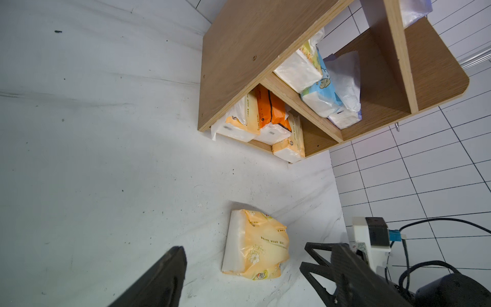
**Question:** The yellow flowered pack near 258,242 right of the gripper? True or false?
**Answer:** true

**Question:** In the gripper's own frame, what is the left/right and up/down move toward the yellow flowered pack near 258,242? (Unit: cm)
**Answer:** The gripper should go 1.1 centimetres to the right and 16.9 centimetres down.

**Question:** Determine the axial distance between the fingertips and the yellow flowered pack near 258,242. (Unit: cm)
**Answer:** Still 13.4 centimetres.

